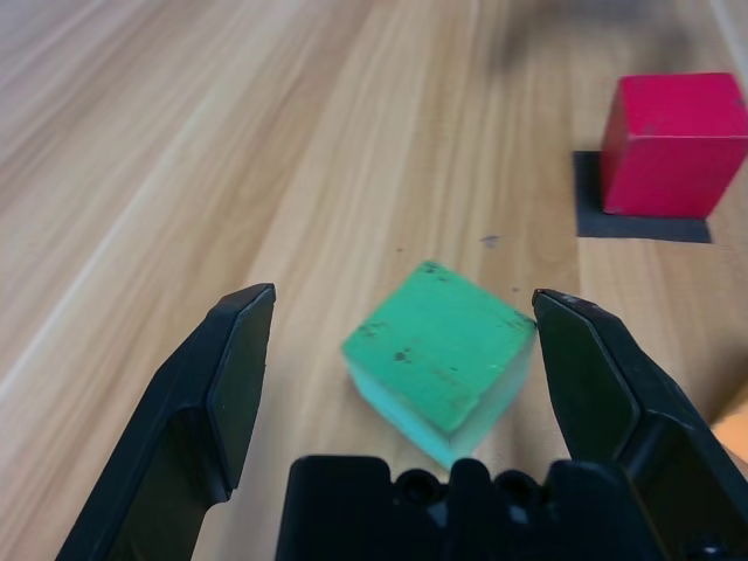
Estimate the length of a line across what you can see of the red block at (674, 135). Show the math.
Physical size ≈ 5.4 cm
Opposite edges: (674, 75), (674, 216)
Apparent size = 216 − 75 = 141 px
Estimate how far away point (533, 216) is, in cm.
19.8
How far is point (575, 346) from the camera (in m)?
0.097
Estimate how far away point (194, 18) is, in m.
0.394
